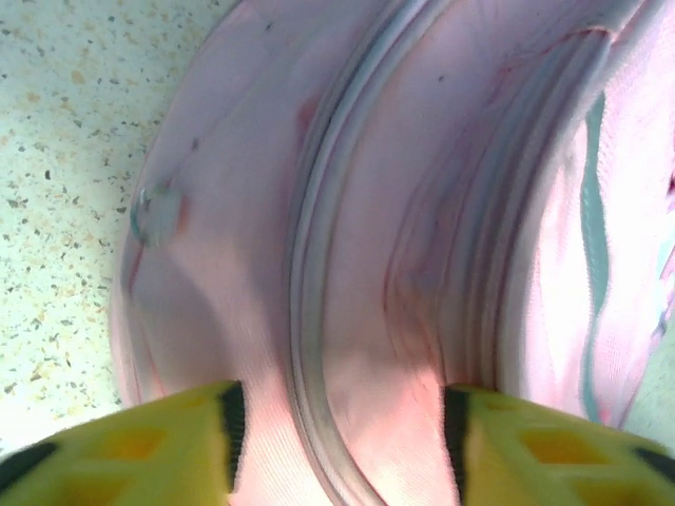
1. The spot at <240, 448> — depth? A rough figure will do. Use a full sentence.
The spot at <240, 448> has a depth from the camera of 4 in.
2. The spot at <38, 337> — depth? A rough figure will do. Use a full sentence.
The spot at <38, 337> has a depth from the camera of 6 in.
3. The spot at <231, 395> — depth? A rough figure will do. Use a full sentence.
The spot at <231, 395> has a depth from the camera of 3 in.
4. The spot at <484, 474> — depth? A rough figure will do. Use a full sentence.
The spot at <484, 474> has a depth from the camera of 3 in.
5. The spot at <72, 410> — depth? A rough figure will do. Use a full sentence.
The spot at <72, 410> has a depth from the camera of 7 in.
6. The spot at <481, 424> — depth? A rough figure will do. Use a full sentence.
The spot at <481, 424> has a depth from the camera of 3 in.
